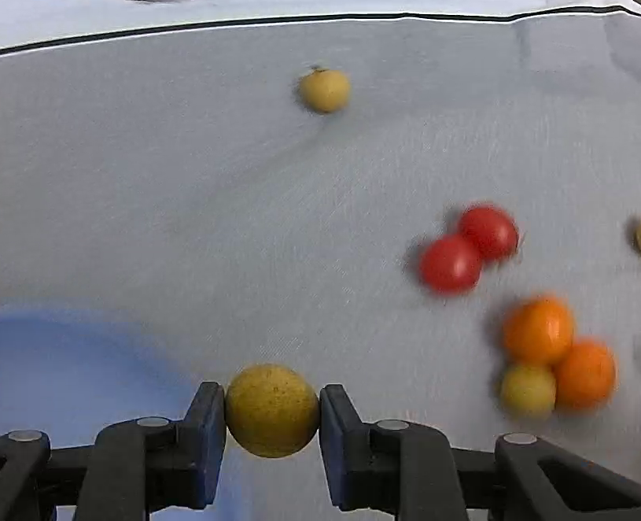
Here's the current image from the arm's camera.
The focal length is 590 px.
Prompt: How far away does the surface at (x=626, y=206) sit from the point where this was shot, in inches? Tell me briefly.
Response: The distance from the camera to the surface at (x=626, y=206) is 13.2in.

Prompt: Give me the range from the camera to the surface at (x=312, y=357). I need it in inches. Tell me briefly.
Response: The distance from the camera to the surface at (x=312, y=357) is 11.1in.

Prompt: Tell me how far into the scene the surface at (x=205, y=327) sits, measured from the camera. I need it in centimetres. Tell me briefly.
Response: The surface at (x=205, y=327) lies at roughly 28.2cm from the camera.

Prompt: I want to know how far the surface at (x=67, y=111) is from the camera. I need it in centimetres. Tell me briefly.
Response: The camera is separated from the surface at (x=67, y=111) by 32.2cm.

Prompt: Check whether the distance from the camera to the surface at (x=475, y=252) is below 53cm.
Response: yes

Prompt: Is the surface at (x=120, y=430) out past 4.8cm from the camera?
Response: yes

